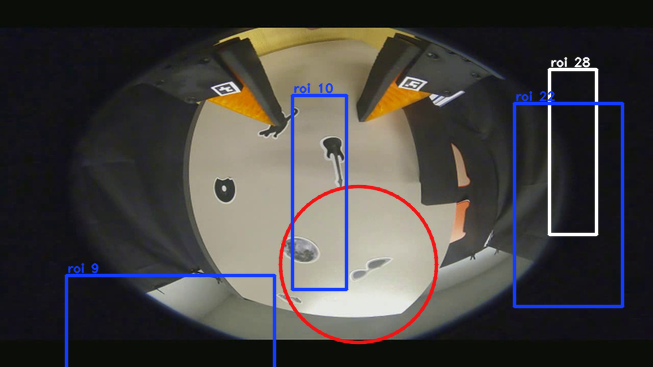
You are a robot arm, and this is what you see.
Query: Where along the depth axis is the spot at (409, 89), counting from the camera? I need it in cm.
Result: Roughly 8.4cm from the viewpoint.
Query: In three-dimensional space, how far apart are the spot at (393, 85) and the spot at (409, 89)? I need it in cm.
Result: Close to 1.2cm.
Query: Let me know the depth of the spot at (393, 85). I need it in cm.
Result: Depth: 8.3cm.
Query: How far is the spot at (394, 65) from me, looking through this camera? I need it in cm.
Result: The depth is 6.1cm.
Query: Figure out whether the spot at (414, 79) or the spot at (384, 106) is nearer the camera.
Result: I'd say the spot at (414, 79).
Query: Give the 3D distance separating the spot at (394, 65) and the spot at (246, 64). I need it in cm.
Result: Looks like 7.7cm.
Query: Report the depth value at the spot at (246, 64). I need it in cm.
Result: Roughly 6.3cm.
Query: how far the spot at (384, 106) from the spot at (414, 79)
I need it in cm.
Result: Just about 5.2cm.
